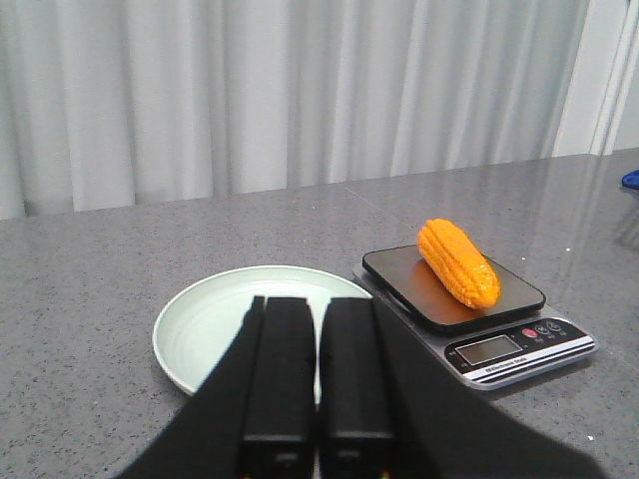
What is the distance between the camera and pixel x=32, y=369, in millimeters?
390 mm
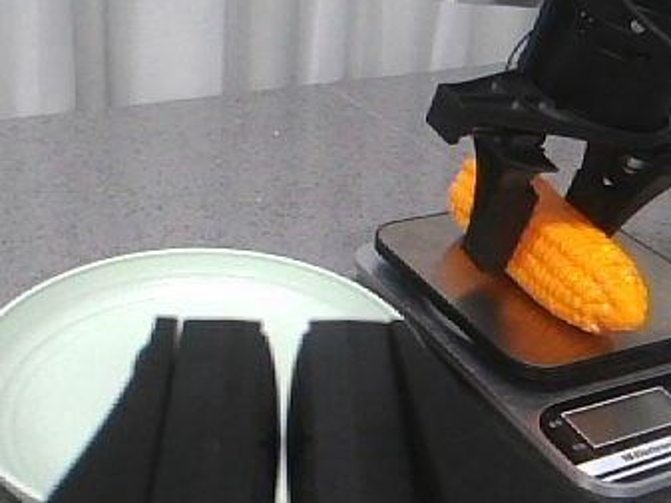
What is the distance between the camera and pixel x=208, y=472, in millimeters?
87 mm
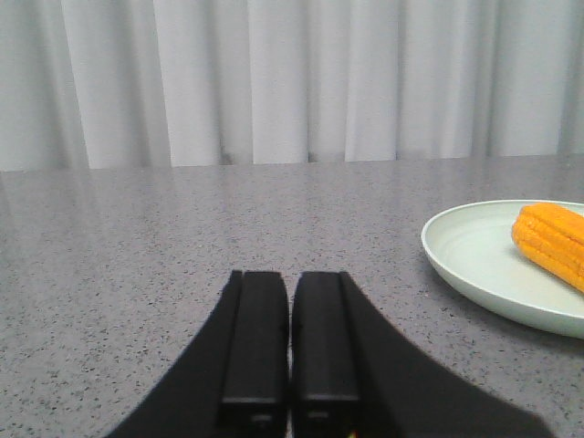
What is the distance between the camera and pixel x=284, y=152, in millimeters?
730 mm
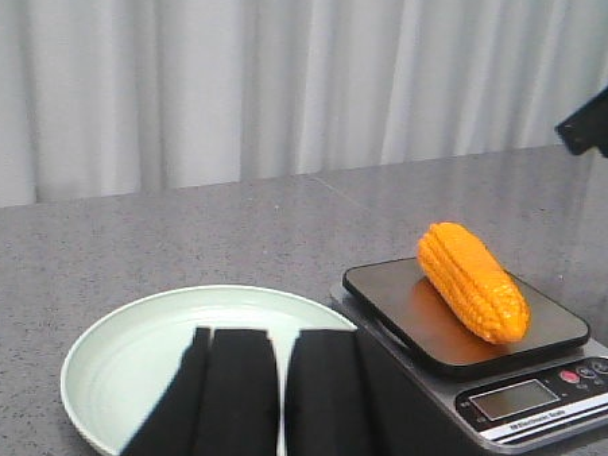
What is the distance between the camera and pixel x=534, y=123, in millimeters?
1028 mm
